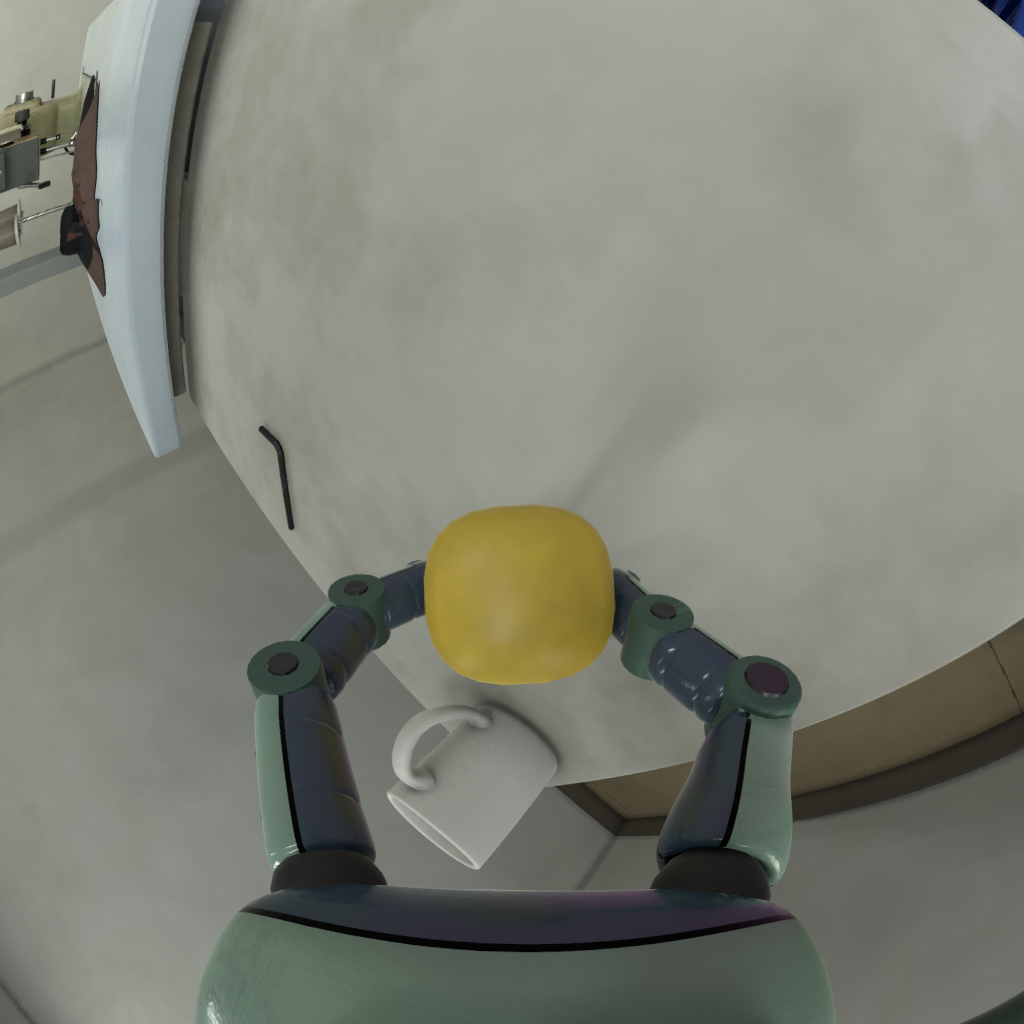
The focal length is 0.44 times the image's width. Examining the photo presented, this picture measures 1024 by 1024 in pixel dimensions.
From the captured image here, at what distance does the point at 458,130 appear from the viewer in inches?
4.75

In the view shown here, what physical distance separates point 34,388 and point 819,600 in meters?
3.32

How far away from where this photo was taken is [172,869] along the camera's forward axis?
88.5 cm

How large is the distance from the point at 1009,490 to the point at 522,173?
17.8 centimetres

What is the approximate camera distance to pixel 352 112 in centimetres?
13.8

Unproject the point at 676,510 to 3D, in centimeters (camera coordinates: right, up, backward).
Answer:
(5.6, 0.1, -14.6)

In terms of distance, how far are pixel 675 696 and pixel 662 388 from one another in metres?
0.10

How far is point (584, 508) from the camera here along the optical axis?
0.557 feet

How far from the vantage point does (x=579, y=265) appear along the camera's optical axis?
12.5 centimetres

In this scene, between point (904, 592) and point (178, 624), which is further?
point (178, 624)

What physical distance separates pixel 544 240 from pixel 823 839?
146.1cm

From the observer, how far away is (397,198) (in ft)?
0.49

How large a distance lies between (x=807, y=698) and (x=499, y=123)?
24.0cm

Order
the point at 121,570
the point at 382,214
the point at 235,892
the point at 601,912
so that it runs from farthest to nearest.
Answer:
1. the point at 121,570
2. the point at 235,892
3. the point at 382,214
4. the point at 601,912

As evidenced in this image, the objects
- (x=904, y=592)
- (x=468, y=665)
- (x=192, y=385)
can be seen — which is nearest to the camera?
(x=468, y=665)

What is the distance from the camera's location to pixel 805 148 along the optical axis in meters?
0.07

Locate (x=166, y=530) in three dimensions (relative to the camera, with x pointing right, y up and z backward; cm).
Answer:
(-153.7, -8.2, -159.0)

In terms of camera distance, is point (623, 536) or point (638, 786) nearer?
point (623, 536)

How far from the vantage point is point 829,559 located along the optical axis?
11.7 cm

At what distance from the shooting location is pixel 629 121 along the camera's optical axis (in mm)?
91

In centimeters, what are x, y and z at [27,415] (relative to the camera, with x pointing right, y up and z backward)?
(-271.4, 54.1, -141.4)

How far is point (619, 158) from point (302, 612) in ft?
6.27

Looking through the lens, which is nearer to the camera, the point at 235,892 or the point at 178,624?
the point at 235,892
